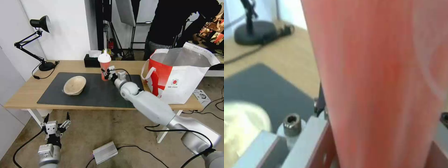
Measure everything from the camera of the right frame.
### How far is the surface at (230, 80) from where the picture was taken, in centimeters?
Maybe 51.1 cm.

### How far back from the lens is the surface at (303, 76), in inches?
It's about 21.0 in away.

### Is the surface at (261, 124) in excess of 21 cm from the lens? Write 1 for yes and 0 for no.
1

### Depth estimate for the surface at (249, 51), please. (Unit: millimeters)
Roughly 639 mm from the viewpoint.

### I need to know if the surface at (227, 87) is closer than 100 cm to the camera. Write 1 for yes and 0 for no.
1

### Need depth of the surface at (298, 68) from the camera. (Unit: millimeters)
The depth is 565 mm.

